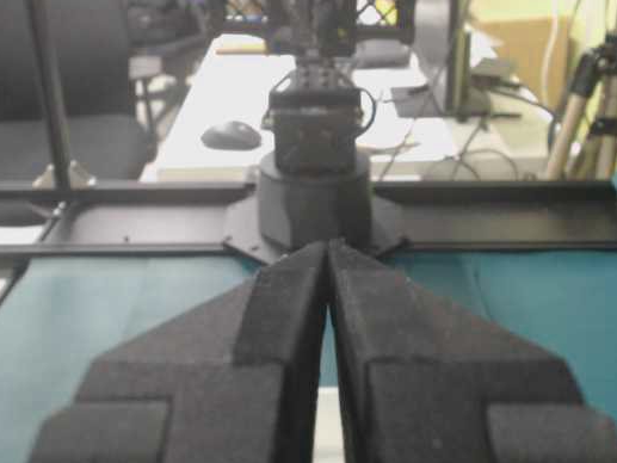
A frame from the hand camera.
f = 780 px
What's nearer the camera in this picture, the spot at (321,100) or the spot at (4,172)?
the spot at (321,100)

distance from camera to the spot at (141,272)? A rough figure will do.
around 79 centimeters

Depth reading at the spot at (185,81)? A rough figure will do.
around 323 centimeters

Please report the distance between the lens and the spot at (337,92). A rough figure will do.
around 78 centimeters

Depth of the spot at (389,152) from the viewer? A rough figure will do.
around 120 centimeters

